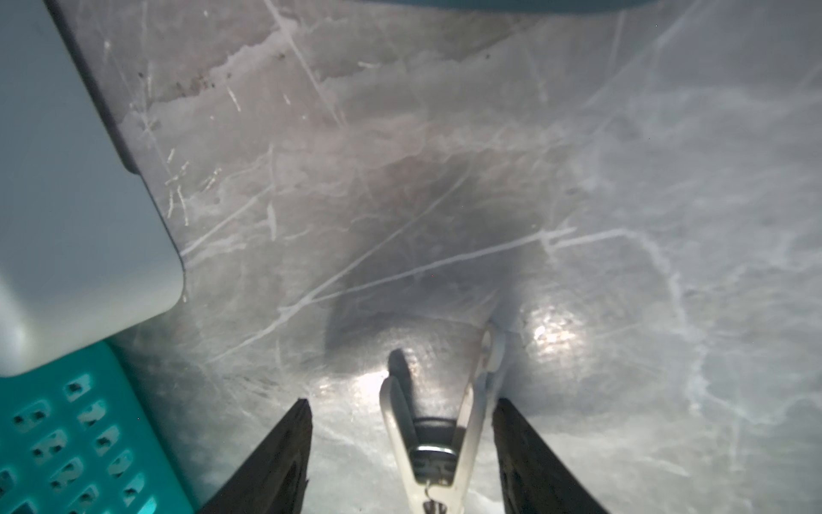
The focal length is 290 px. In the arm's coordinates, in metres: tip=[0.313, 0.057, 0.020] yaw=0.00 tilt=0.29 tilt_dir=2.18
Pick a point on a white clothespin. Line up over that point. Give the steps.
White clothespin: at (438, 427)
Spot straight below the gripper: (408, 398)
Gap right in the picture ≈ 0.011 m
Gap up in the picture ≈ -0.012 m
Picture right, in the arm's axes = (cos(yaw), sin(yaw)) = (cos(0.00), sin(0.00)) = (1.000, 0.000)
Picture up, in the arm's axes = (-sin(yaw), cos(yaw)) = (0.000, 1.000)
Move = gap right × picture right + gap up × picture up = 0.011 × (1.000, 0.000) + (-0.012) × (0.000, 1.000) = (0.011, -0.012) m
Target = tip + move = (0.313, 0.057) + (0.011, -0.012) = (0.324, 0.045) m
Distance to move = √(0.011² + (-0.012)²) = 0.016 m
Lined up before moving (within 0.02 m)? 0.016 < 0.02, so yes
